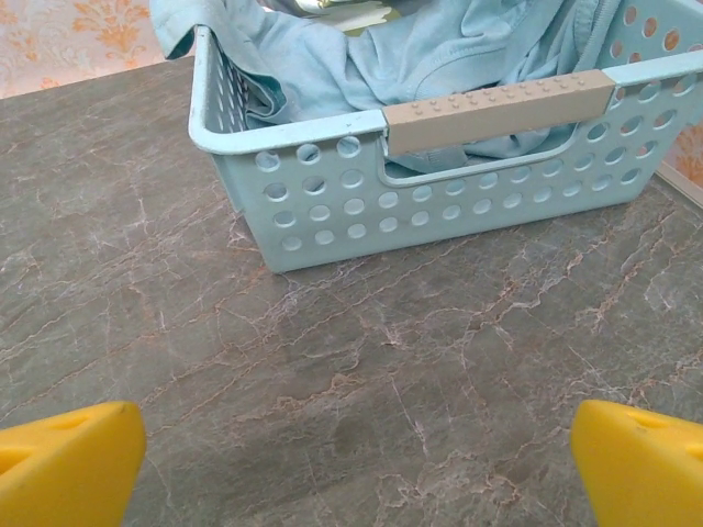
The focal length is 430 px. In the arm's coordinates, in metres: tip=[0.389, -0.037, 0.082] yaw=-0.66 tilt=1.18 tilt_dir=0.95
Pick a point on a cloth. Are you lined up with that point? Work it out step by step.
Cloth: pixel (305, 71)
Going straight down, the gripper lands at: (378, 496)
Offset right in the image: about -0.031 m
Offset up in the image: about 0.215 m
Image right, in the arm's axes = (cos(yaw), sin(yaw)) = (cos(-0.66), sin(-0.66)) = (0.790, -0.613)
Image up, in the arm's axes = (-sin(yaw), cos(yaw)) = (0.613, 0.790)
Move = offset right * image right + offset up * image up = -0.031 * (0.790, -0.613) + 0.215 * (0.613, 0.790) = (0.107, 0.189) m
Target = tip + move = (0.389, -0.037) + (0.107, 0.189) = (0.496, 0.152) m
Distance to move = sqrt(0.107^2 + 0.189^2) = 0.217 m
Lined up (within 0.02 m)? 0.217 >= 0.02, so no
